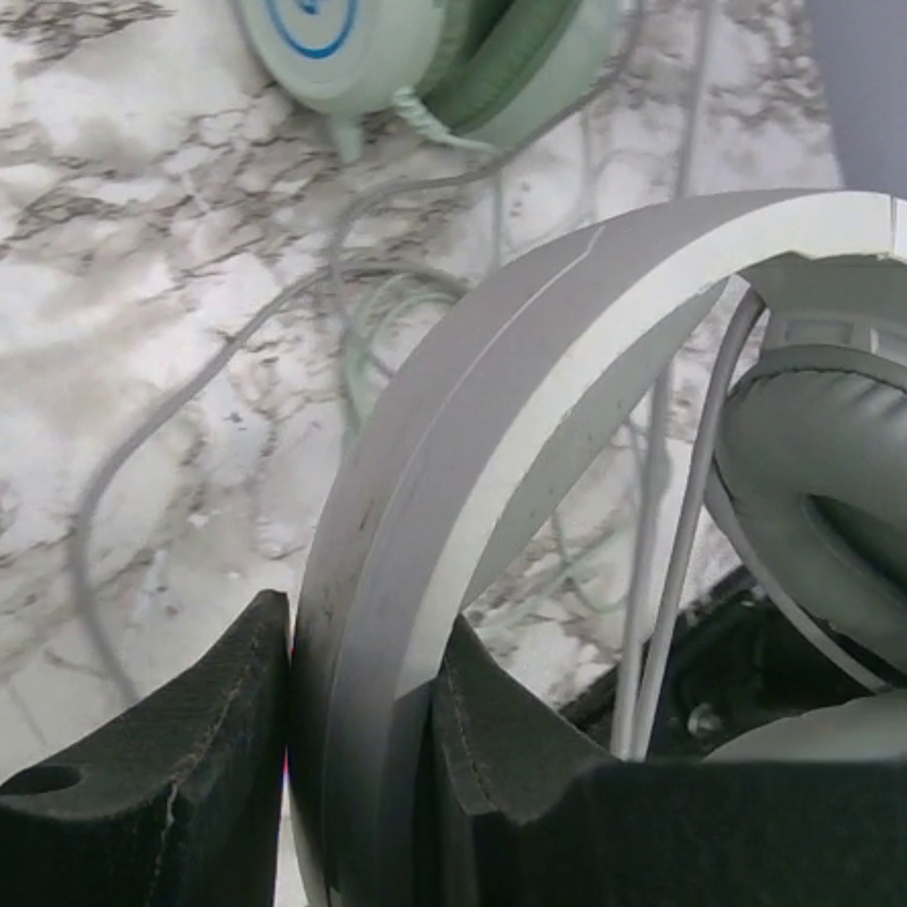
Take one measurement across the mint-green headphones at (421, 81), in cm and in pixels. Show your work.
Actual size ≈ 13.7 cm
Edges: (280, 81), (592, 81)
Size in pixels = 592 - 280 = 312 px
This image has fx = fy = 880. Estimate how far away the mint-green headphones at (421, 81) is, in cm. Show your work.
Depth = focal length × actual size / size in pixels = 880 × 13.7 / 312 = 38.6 cm
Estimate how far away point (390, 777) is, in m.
0.104
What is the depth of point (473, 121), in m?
0.401
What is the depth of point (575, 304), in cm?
11.5
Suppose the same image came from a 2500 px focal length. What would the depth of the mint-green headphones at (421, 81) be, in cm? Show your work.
Depth = focal length × actual size / size in pixels = 2500 × 13.7 / 312 = 109.8 cm
